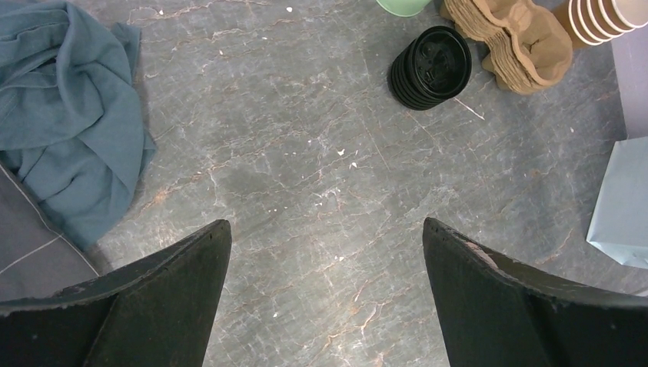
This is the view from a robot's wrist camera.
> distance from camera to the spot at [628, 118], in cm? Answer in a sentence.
The range from the camera to the spot at [628, 118] is 64.0 cm.
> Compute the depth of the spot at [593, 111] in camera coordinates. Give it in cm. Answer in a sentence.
Along the camera's viewing axis, the spot at [593, 111] is 61.1 cm out.
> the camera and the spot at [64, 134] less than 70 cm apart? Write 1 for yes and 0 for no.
1
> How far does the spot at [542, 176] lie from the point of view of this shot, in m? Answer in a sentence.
Along the camera's viewing axis, the spot at [542, 176] is 0.564 m out.
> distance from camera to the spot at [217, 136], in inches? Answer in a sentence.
The spot at [217, 136] lies at roughly 16.1 in from the camera.
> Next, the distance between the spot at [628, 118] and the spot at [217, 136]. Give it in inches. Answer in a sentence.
Between the spot at [628, 118] and the spot at [217, 136], the distance is 30.3 in.
